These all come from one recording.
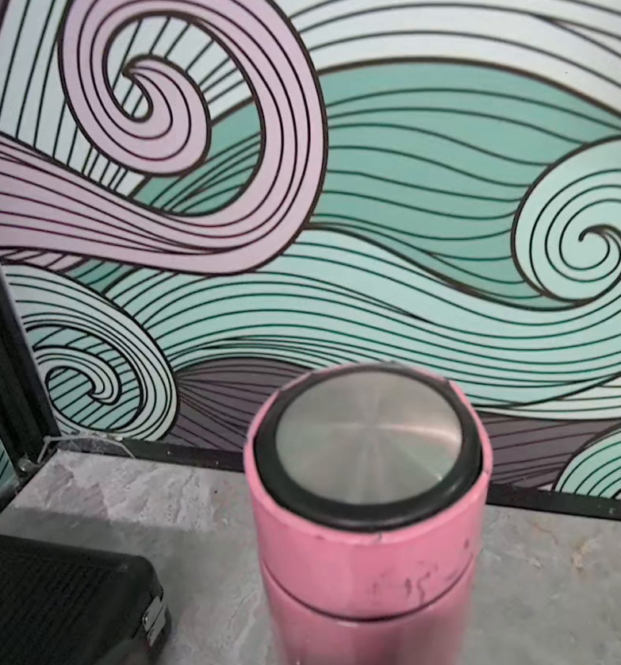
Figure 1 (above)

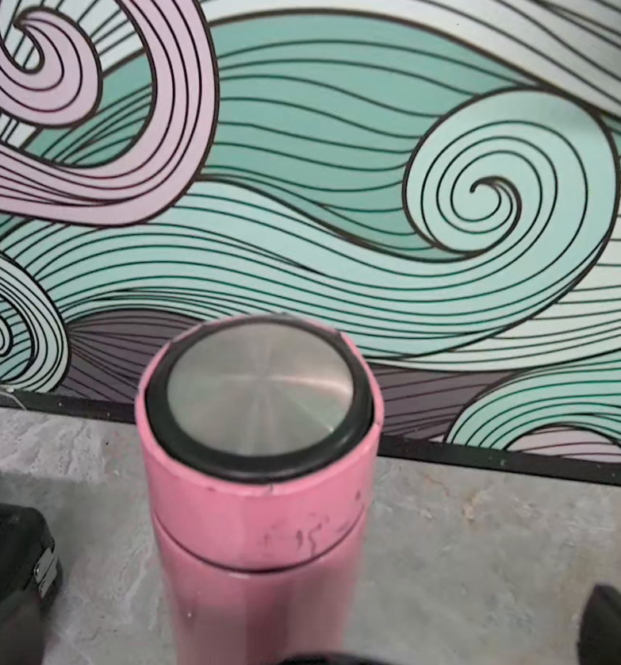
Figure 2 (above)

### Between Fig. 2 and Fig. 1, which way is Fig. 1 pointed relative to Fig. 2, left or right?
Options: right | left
left

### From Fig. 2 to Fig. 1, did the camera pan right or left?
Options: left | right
left

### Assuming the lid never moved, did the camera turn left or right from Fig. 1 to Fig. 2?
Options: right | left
right

